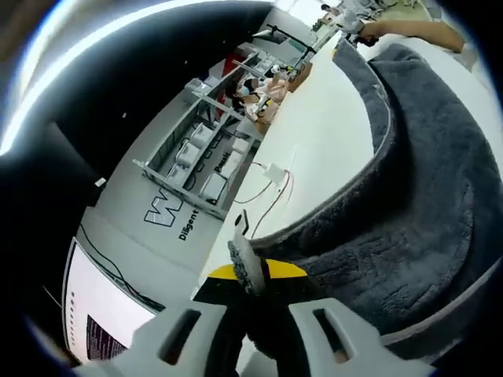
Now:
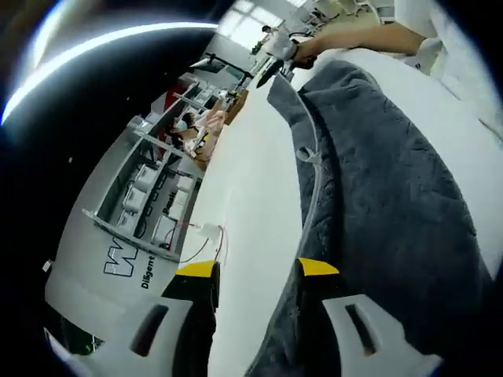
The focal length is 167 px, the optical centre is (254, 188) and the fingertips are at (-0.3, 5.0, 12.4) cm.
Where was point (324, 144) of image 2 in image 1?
[391, 99]
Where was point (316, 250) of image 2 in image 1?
[384, 163]
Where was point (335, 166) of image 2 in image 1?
[399, 115]
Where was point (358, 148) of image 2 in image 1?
[416, 106]
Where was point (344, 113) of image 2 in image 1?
[405, 80]
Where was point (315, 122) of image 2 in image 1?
[382, 82]
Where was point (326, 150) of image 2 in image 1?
[393, 103]
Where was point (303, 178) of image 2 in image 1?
[374, 124]
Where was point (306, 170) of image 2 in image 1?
[377, 118]
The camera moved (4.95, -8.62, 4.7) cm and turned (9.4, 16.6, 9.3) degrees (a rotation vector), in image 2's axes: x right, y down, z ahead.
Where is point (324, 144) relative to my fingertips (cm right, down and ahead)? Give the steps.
Match in image 1: (391, 99)
Lens distortion: too large to triangulate
Estimated depth ≈ 22.2 cm
Right of the camera ≈ 10.2 cm
Down from the camera ≈ -6.4 cm
From the fingertips = (right, down, depth) − fingertips = (10.2, -6.4, 22.2) − (-0.3, 5.0, 12.4) = (10.5, -11.4, 9.8) cm
Between the fingers? no
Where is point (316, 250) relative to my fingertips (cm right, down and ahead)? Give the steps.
Match in image 1: (384, 163)
Lens distortion: too large to triangulate
Estimated depth ≈ 15.0 cm
Right of the camera ≈ 6.1 cm
Down from the camera ≈ 6.2 cm
From the fingertips = (right, down, depth) − fingertips = (6.1, 6.2, 15.0) − (-0.3, 5.0, 12.4) = (6.4, 1.2, 2.6) cm
Between the fingers? no
